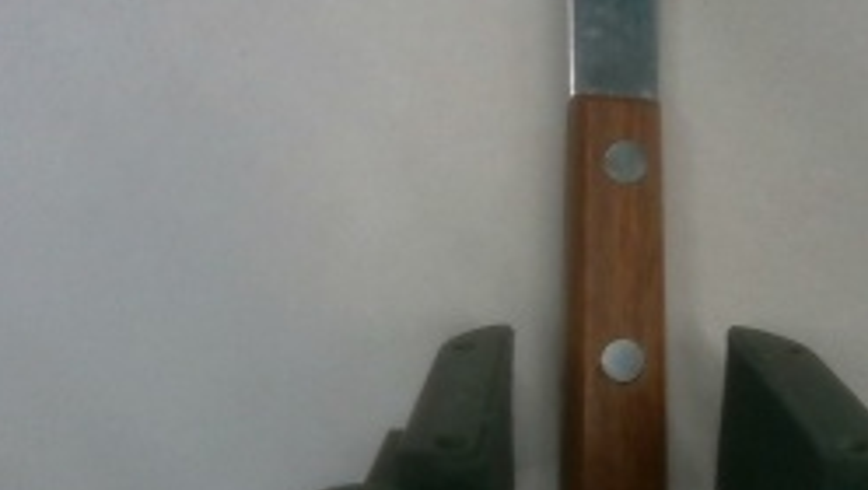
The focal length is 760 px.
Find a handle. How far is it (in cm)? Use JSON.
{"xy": [610, 246], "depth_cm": 9.0}
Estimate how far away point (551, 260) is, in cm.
11.5
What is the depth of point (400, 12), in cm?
11.6
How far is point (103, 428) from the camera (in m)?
0.116
